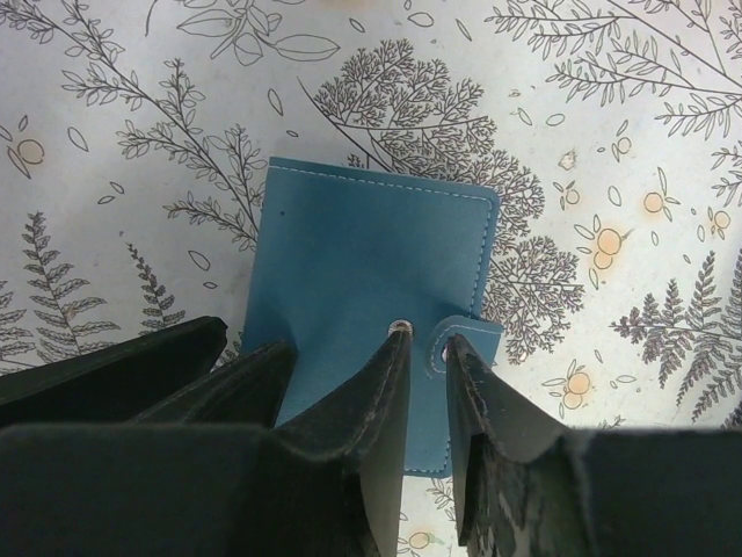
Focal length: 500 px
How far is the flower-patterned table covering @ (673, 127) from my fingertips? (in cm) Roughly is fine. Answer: ~13 centimeters
